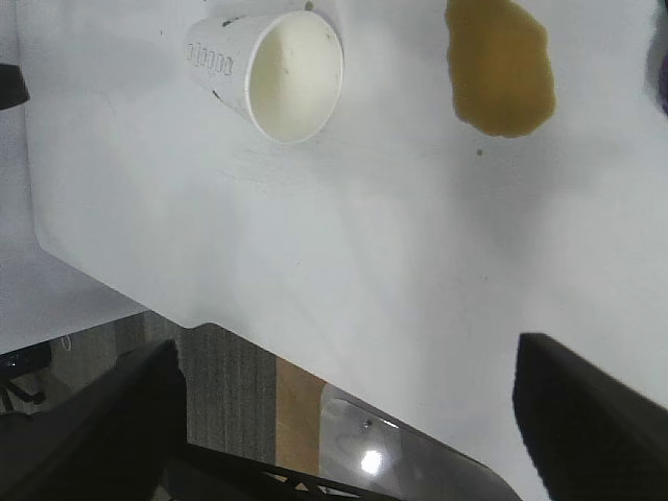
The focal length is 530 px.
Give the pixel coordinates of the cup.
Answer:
[277,74]

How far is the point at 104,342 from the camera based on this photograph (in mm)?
2355

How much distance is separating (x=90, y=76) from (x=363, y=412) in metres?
0.47

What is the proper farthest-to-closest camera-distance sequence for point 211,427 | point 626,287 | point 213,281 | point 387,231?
point 211,427 > point 213,281 > point 387,231 > point 626,287

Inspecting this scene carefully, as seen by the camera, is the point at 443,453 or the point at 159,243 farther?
the point at 159,243

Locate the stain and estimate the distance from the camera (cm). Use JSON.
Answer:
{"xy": [500, 68], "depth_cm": 31.8}

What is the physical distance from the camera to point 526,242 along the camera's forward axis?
32.3 centimetres

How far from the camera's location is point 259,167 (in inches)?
17.87

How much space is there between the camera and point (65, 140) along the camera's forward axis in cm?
65.2

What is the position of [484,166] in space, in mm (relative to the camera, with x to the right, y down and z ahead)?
(91, -45, 333)

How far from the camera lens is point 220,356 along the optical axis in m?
1.80

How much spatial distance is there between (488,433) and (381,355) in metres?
0.09

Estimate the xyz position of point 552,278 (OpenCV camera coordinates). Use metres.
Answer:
(0.126, 0.023, 0.316)

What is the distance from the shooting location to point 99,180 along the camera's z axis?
2.017 feet

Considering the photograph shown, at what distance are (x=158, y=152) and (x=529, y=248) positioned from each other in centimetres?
37.8

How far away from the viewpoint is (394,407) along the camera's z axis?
396mm

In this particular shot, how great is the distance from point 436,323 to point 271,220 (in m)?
0.17

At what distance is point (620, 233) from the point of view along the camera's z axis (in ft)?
0.95

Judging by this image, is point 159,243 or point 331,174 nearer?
point 331,174
